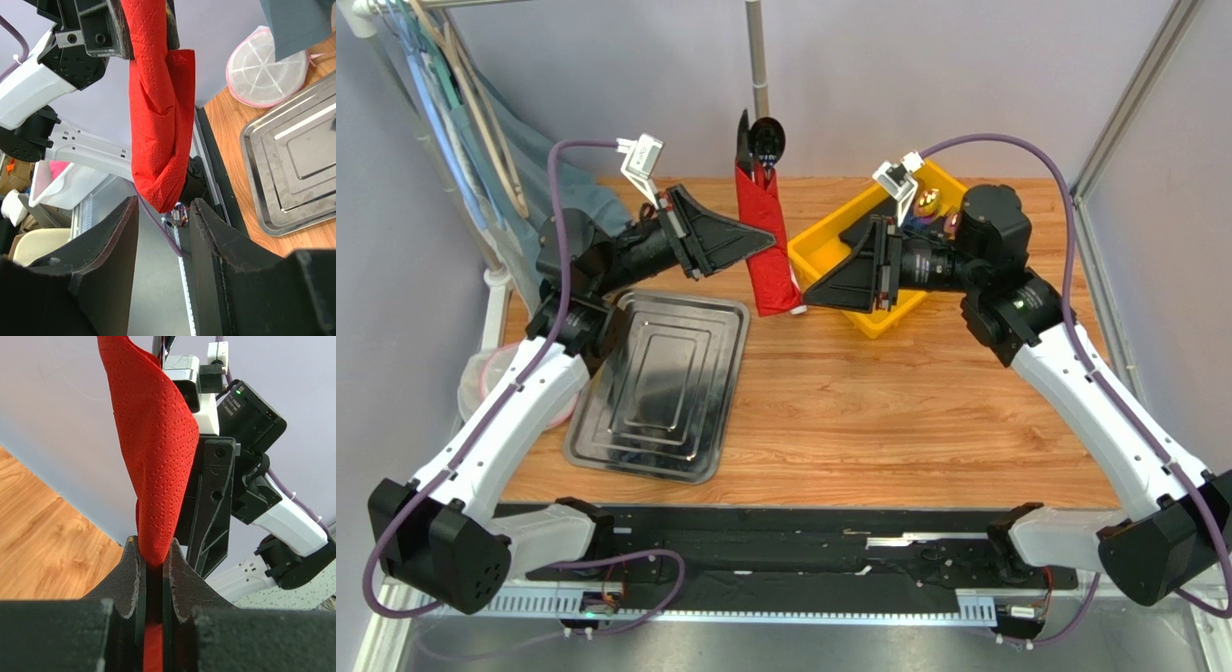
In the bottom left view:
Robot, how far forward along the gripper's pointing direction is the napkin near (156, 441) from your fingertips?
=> about 0.6 cm
